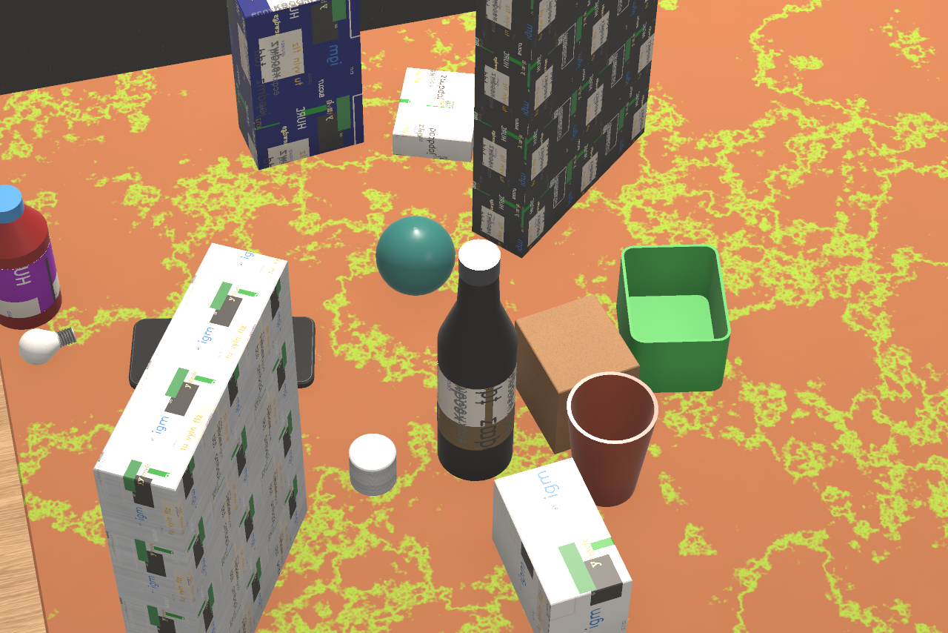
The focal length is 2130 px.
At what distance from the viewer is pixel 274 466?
1.526 meters

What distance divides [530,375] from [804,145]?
0.399m

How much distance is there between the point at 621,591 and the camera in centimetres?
153.1

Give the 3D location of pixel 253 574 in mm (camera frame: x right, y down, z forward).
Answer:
(-159, 186, 1539)

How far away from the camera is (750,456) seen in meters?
1.693

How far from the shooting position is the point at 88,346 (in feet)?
5.767

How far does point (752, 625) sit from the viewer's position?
159.2cm

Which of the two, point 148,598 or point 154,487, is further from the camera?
point 148,598

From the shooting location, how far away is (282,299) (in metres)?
1.444

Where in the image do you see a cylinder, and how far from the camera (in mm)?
[372,464], 1642 mm

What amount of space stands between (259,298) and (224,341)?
0.140 ft

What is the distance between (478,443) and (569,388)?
82 millimetres

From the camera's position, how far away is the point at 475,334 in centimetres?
155.4

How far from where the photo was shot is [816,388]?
174.0 cm

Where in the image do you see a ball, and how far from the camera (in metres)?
(415,256), 1.750 metres

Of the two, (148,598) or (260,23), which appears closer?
(148,598)

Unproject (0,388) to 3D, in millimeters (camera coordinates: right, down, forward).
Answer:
(-593, 90, 2674)

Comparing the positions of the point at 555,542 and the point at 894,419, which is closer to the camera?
the point at 555,542

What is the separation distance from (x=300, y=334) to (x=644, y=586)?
1.188ft
